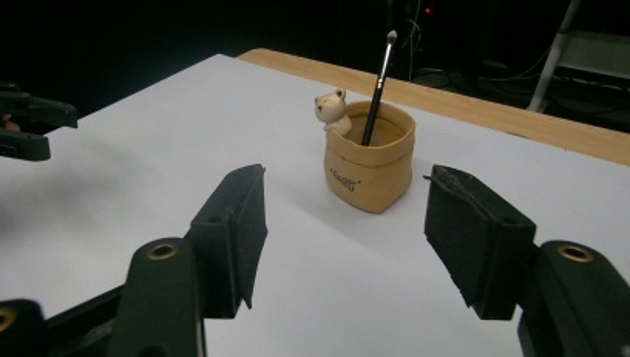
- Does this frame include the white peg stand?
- No
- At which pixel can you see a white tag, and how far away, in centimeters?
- I don't see the white tag anywhere in the frame.
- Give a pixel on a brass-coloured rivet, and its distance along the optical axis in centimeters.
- x=161, y=251, 6.9 cm
